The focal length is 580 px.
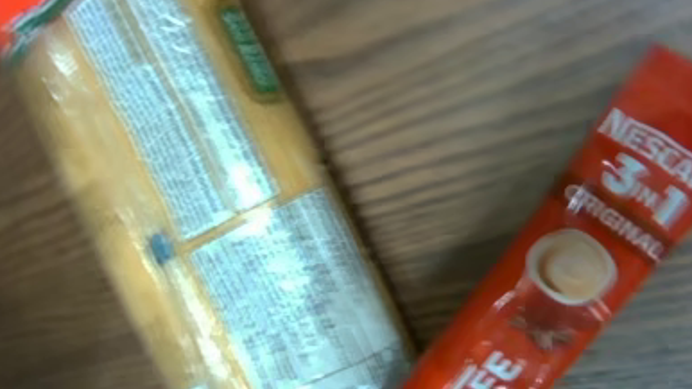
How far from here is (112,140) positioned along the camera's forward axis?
0.172m

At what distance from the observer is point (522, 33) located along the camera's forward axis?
0.505ft

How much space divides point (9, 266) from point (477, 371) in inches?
8.46

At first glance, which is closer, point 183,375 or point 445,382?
point 445,382

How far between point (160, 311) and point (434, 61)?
0.110 metres

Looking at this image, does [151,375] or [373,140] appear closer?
[373,140]

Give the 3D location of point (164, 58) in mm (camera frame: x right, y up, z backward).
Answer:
(-50, 37, -161)

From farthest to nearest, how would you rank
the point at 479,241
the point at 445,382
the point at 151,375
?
the point at 151,375 > the point at 479,241 > the point at 445,382

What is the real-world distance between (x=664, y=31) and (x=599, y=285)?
6.1 centimetres

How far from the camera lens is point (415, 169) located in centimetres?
17.0

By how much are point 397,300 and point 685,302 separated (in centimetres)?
7.5

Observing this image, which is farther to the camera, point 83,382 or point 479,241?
point 83,382

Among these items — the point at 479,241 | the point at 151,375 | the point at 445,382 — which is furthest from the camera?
the point at 151,375

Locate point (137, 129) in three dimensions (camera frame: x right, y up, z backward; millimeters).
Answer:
(-61, 19, -168)

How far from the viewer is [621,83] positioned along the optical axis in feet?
0.478

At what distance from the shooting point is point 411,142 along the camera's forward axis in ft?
0.555

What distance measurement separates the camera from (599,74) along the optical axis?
0.148m

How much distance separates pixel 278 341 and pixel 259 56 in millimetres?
81

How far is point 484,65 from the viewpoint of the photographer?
0.520 feet

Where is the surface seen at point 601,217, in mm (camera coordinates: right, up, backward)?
(58, -5, -134)

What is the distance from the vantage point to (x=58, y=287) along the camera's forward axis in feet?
0.787

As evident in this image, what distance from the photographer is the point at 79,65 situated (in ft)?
0.558

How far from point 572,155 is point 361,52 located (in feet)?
0.213
